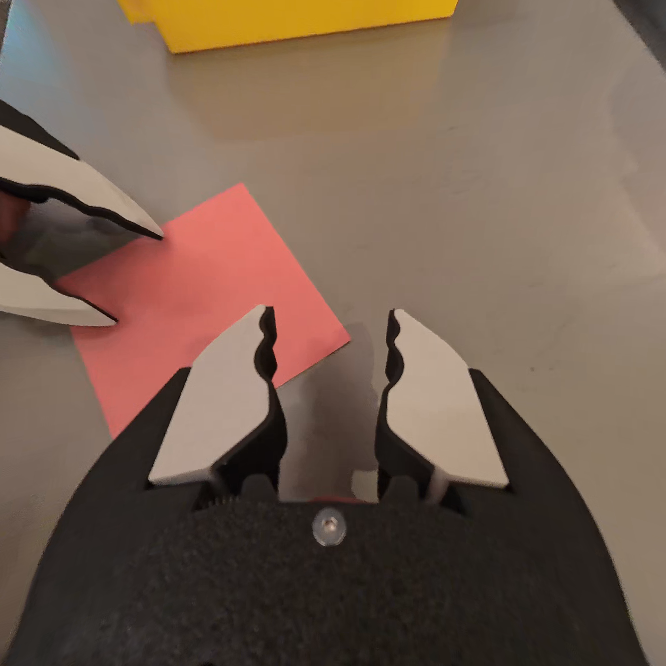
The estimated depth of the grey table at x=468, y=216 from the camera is 0.203 m.
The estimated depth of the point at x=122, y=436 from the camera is 0.068 m.
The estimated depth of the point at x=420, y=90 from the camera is 0.239 m.
